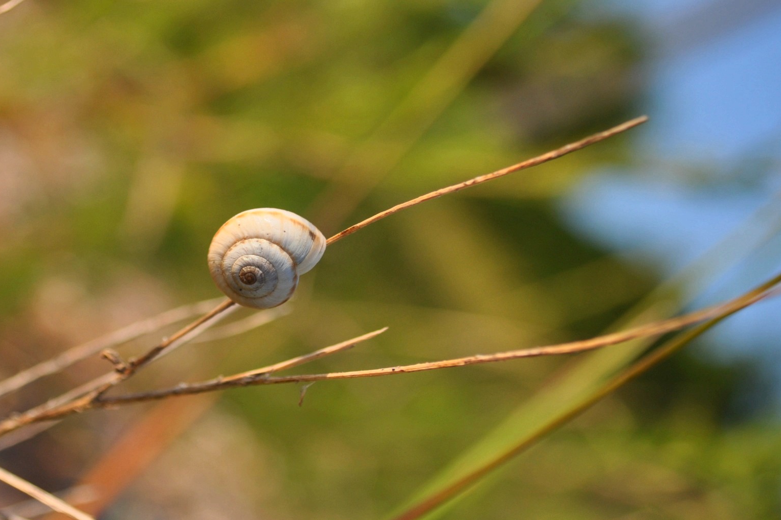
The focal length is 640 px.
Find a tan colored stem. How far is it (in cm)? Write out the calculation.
Location: (493, 174)
Edges: (326, 241), (647, 118)
Span in the image = sqrt((647 - 326)^2 + (241 - 118)^2) = 344 px
Physical span: about 3.9 cm
Depth = focal length * physical span / span in the image = 640 * 3.9 / 344 = 7.3 cm
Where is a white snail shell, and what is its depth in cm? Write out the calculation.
Location: (264, 256)
Edges: (214, 278), (320, 232)
Span in the image = sqrt((320 - 214)^2 + (278 - 232)^2) = 116 px
Physical span: about 1.5 cm
Depth = focal length * physical span / span in the image = 640 * 1.5 / 116 = 8.3 cm
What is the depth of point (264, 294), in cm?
8.4
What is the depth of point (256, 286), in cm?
8.2
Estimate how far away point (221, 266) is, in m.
0.08
